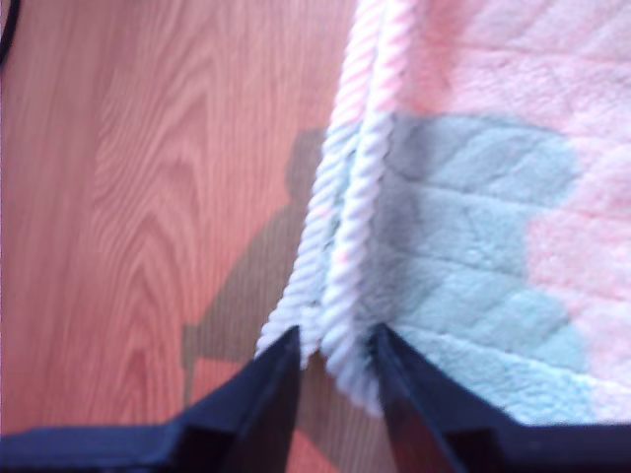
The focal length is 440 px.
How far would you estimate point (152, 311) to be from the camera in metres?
0.206

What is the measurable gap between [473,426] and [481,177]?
0.279ft

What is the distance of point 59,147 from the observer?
23.6 centimetres

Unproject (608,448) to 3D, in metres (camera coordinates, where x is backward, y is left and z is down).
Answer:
(-0.053, -0.034, 0.025)

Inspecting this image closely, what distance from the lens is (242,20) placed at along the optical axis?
7.43 inches

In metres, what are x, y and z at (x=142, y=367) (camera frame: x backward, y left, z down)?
(-0.208, 0.083, 0.058)

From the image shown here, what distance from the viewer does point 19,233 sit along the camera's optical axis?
0.817 ft

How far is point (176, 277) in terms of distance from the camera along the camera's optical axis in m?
0.200

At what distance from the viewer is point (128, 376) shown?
21.1 centimetres

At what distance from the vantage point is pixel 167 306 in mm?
202

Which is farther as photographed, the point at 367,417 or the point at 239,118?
the point at 239,118

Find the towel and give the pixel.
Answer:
(472, 227)

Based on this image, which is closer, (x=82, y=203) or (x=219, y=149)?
(x=219, y=149)

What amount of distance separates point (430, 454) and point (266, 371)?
39mm

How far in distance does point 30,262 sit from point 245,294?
141mm

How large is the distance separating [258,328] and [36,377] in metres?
0.145

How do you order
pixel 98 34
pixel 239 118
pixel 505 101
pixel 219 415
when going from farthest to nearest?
pixel 98 34, pixel 239 118, pixel 505 101, pixel 219 415

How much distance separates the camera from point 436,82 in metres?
0.147
